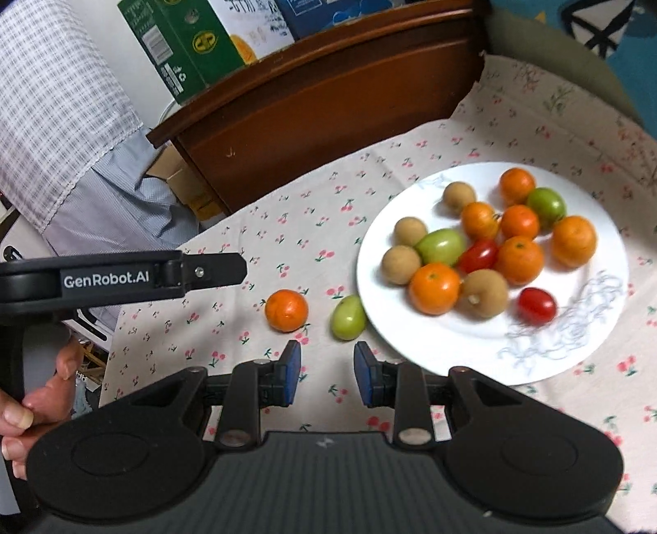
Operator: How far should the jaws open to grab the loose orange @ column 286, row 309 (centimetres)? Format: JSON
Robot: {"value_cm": 3.4}
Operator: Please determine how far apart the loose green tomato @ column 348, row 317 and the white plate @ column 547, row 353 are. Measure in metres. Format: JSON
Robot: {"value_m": 0.128}
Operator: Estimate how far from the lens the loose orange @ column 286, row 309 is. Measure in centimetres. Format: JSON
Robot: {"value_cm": 22.4}
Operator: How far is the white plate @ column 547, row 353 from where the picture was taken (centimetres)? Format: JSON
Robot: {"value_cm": 13.1}
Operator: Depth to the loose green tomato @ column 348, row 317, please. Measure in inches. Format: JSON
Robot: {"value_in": 7.9}
